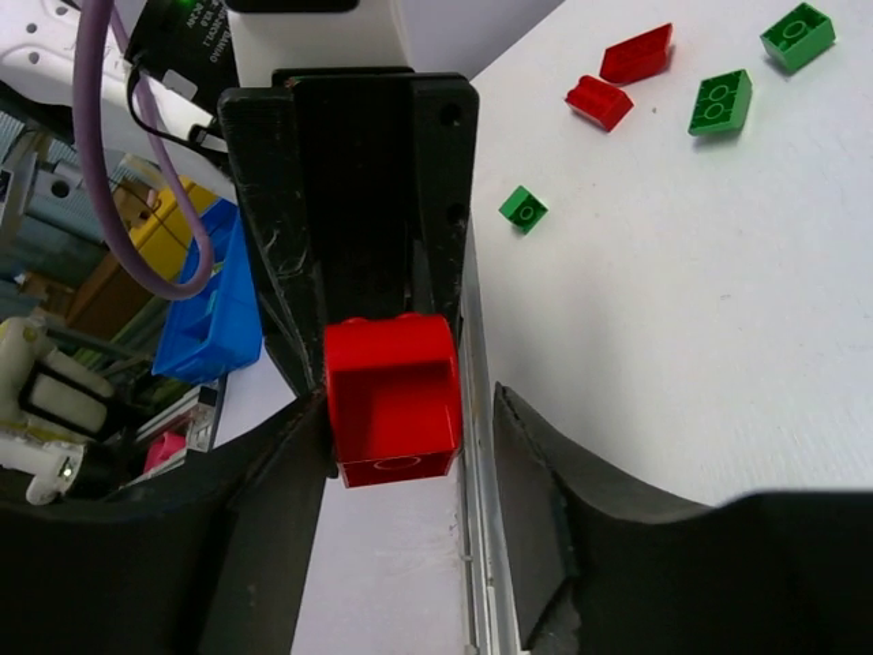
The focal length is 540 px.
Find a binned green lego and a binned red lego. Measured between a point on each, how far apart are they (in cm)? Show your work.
Binned green lego: at (723, 101), depth ≈ 39.6 cm
Binned red lego: at (634, 60), depth ≈ 47.6 cm
Offset across the image ≈ 8.1 cm
Depth offset = 47.6 − 39.6 = 8.0 cm
Total distance = √(offset across the image² + depth offset²) = √(8.1² + 8.0²) = 11.4 cm
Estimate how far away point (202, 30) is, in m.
0.21
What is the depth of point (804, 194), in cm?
34.8
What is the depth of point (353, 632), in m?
0.48
